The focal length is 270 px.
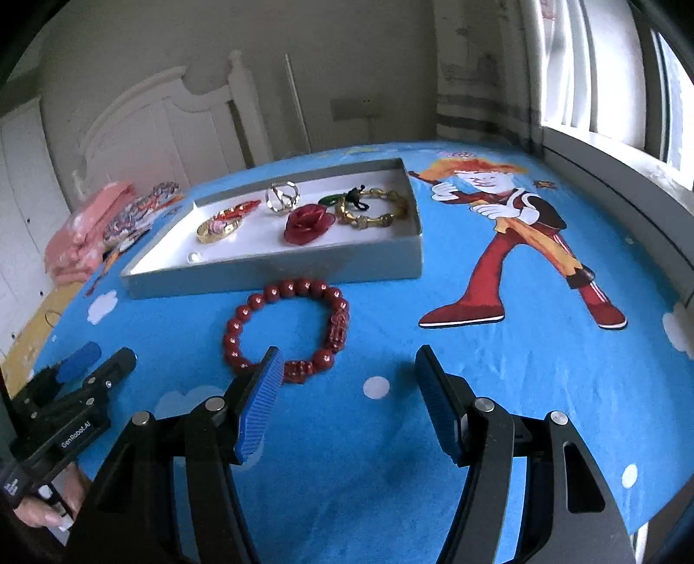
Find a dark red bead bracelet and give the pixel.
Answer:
(286,330)

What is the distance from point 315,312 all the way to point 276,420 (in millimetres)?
73

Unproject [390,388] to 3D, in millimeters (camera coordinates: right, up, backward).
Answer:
(20, -49, -120)

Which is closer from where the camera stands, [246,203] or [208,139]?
[246,203]

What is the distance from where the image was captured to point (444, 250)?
0.625 feet

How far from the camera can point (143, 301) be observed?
220 mm

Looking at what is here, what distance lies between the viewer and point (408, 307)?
0.515ft

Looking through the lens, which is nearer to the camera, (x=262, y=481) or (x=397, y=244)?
(x=262, y=481)

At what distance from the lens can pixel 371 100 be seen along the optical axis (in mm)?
786

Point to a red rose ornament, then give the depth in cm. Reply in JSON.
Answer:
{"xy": [309, 224], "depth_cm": 21.9}

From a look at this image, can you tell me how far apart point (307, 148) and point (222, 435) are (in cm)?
101.5

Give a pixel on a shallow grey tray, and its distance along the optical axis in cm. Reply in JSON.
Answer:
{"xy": [278, 278], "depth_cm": 18.3}

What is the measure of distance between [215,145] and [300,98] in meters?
0.40

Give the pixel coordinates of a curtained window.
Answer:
(607, 87)

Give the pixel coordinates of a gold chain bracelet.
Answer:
[373,213]

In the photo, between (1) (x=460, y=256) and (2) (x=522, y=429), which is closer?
(2) (x=522, y=429)

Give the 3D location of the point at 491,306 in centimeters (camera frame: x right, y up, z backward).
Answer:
(8.6, -1.2, -14.4)

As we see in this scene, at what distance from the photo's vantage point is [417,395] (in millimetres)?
115

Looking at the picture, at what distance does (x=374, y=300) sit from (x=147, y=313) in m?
0.21

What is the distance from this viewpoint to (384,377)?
0.412ft

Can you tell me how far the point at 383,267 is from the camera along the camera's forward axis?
0.553 ft

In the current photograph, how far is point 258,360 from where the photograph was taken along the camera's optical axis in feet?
0.48
